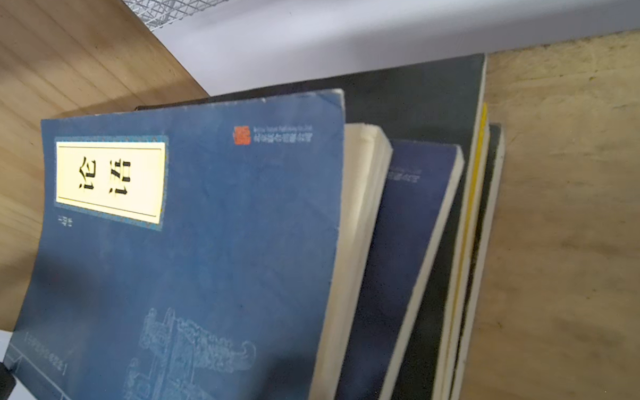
**Depth-wise, which is further back, pixel (429, 193) or pixel (464, 146)?**
pixel (464, 146)

**Work out how far the black book seen at (420, 81) is from the camera's viewpoint. Measure in mm.**
143 millimeters

**Checking: how far is pixel (608, 339) from the black book seen at (420, 81) in mm?**
103 millimeters

